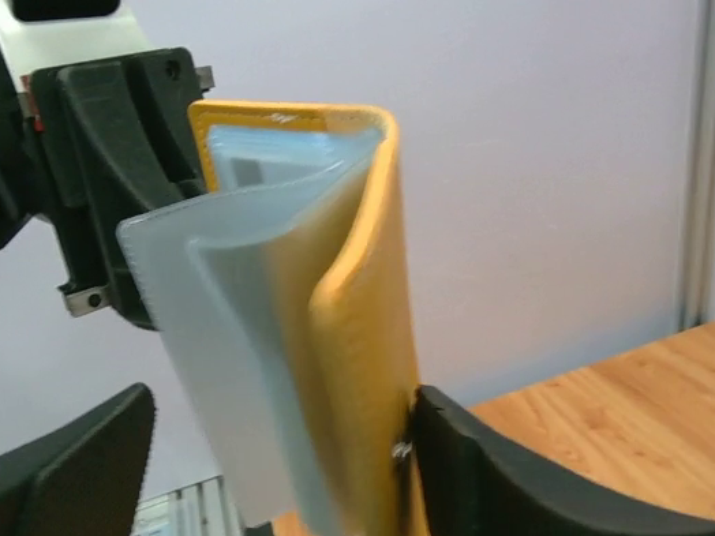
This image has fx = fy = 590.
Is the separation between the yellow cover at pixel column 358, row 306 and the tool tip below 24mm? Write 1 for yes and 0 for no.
0
